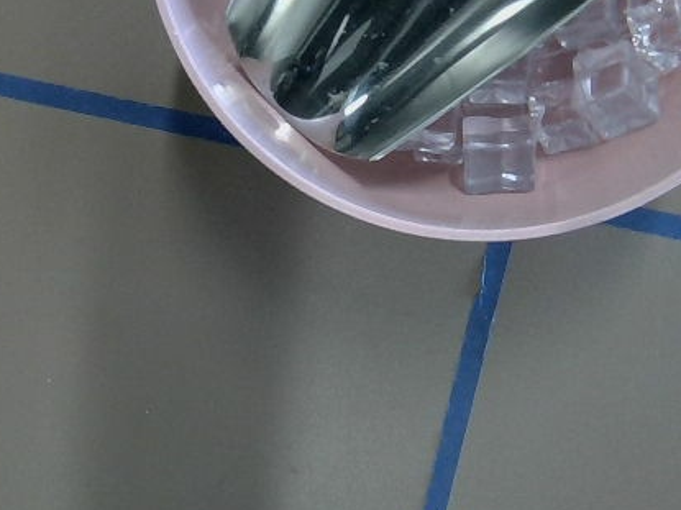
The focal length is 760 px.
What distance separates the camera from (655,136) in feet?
0.835

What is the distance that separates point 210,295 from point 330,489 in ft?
0.330

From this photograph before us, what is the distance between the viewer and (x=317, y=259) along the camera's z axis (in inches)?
12.88

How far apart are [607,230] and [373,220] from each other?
0.136 metres

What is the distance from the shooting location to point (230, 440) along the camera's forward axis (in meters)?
0.337

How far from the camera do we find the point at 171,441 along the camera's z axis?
1.108ft

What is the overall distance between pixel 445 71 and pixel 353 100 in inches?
1.27

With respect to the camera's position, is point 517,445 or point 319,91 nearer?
point 319,91

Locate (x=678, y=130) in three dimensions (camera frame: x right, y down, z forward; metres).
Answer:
(0.107, -0.040, 0.248)

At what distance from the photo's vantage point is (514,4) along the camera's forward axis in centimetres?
23.7

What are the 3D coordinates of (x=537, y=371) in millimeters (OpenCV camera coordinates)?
(83, 49, 329)

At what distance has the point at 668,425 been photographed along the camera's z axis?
0.330 m

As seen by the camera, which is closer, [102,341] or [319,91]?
[319,91]

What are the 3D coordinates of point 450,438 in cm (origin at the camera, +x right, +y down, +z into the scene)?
(4.7, 7.9, 33.4)

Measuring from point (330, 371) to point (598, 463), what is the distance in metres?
0.120

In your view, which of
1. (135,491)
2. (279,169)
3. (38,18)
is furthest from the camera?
(135,491)

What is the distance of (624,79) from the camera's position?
26.5 centimetres

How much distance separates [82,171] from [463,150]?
0.542ft

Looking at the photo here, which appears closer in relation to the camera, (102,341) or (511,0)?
(511,0)

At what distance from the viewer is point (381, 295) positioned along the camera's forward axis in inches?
12.90

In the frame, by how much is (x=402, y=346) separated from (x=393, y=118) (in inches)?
4.46

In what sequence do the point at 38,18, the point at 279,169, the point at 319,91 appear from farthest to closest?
the point at 38,18 > the point at 319,91 > the point at 279,169

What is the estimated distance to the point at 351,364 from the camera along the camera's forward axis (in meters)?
0.331
